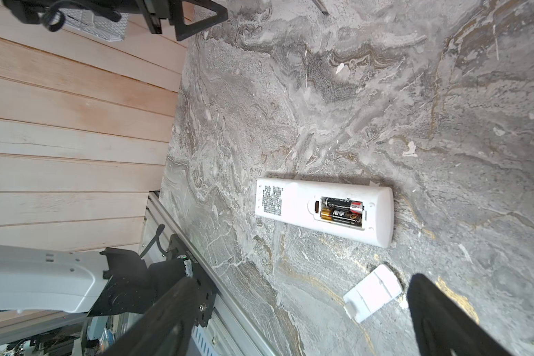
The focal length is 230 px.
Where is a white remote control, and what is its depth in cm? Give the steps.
Position in the image: (346, 210)
Opposite edges: (323, 231), (326, 183)
Apparent size = √((326 − 323)² + (231 − 183)²) = 48 px
True size ≈ 4.7 cm
Depth = focal length × true size ÷ apparent size = 230 × 4.7 ÷ 48 = 22.5 cm
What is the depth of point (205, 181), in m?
0.447
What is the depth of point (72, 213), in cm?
55.7
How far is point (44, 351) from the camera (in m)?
0.869
